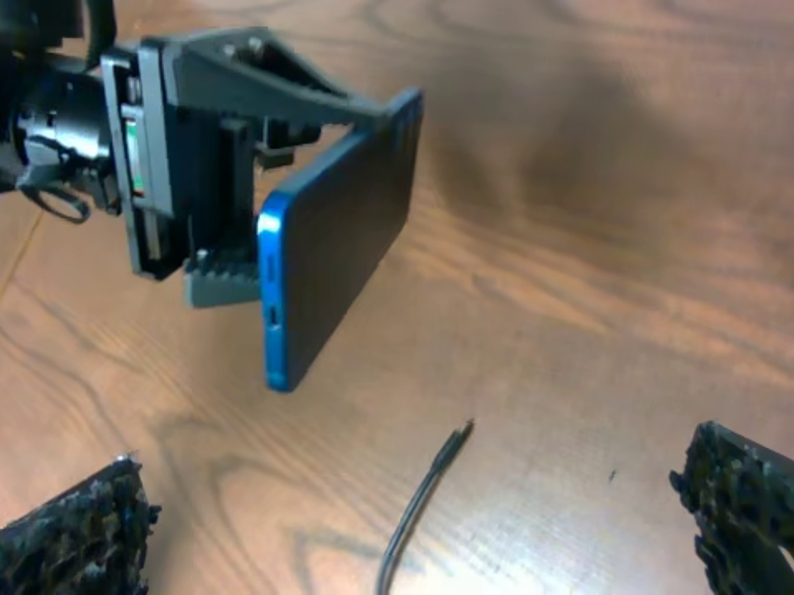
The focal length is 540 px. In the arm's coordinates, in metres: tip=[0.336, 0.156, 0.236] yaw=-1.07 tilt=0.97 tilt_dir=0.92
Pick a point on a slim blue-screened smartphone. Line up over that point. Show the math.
Slim blue-screened smartphone: at (331, 217)
Going straight down, the gripper lands at: (630, 524)
Error right in the image ~ -0.046 m
Error up in the image ~ 0.090 m
Image right, in the arm's axes = (cos(yaw), sin(yaw)) = (cos(-1.07), sin(-1.07)) = (0.480, -0.877)
Image up, in the arm's axes = (-sin(yaw), cos(yaw)) = (0.877, 0.480)
Move = error right * image right + error up * image up = -0.046 * (0.480, -0.877) + 0.090 * (0.877, 0.480) = (0.057, 0.084) m
Goal = tip + move = (0.336, 0.156) + (0.057, 0.084) = (0.393, 0.240) m
Length of the move = sqrt(0.057**2 + 0.084**2) = 0.102 m
Lined up before moving (within 0.02 m)? 0.102 >= 0.02, so no
